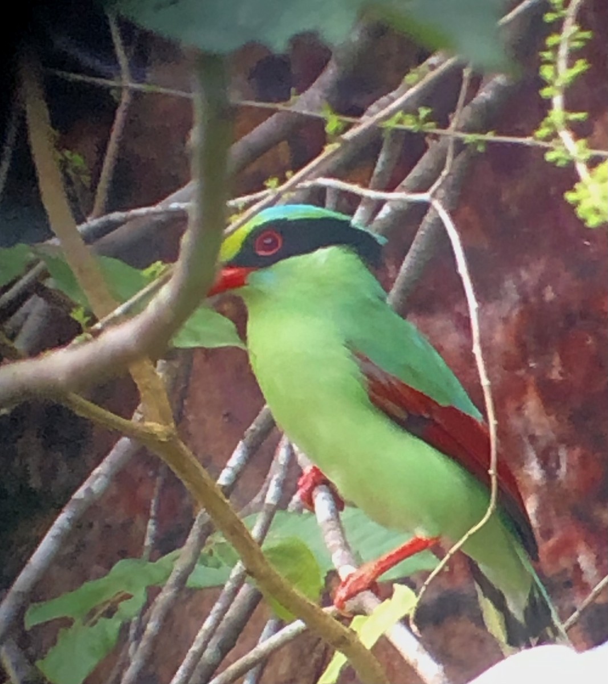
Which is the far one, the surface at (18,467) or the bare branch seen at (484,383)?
The surface at (18,467).
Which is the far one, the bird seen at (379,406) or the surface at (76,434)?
The surface at (76,434).
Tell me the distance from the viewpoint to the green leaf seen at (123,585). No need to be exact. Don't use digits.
Five hundred sixty-three millimetres.
